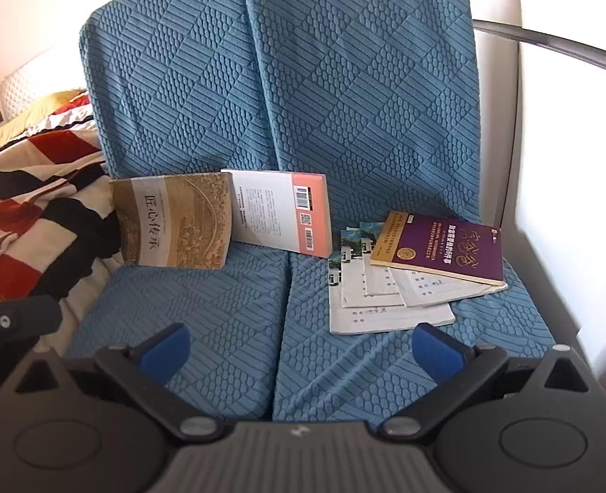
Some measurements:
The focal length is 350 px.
Input: So which is further, the spot at x=374, y=82 or the blue seat cushions at pixel x=202, y=308?
Output: the blue seat cushions at pixel x=202, y=308
Input: I'd like to know which is nearer the camera: the spot at x=591, y=322 or the purple book at pixel x=445, y=245.
Output: the spot at x=591, y=322
Input: If I'm looking through this camera, how far away is the spot at x=325, y=300? No need to be exact. Don't use digits.
Output: fifty-three centimetres
Input: Which sits closer to the camera, the spot at x=295, y=243 or the spot at x=466, y=131, in this frame?
Output: the spot at x=466, y=131
Input: Depth to the spot at x=404, y=221, please. No need to be exact. Don't use digits.
Output: sixty-one centimetres
Input: Depth to the spot at x=408, y=231, please. No need to be exact. Don't use digits.
Output: sixty centimetres
Input: The blue seat cushions at pixel x=202, y=308 and the spot at x=325, y=300: distance? No need to be exact. Don't use digits.
Output: twenty centimetres
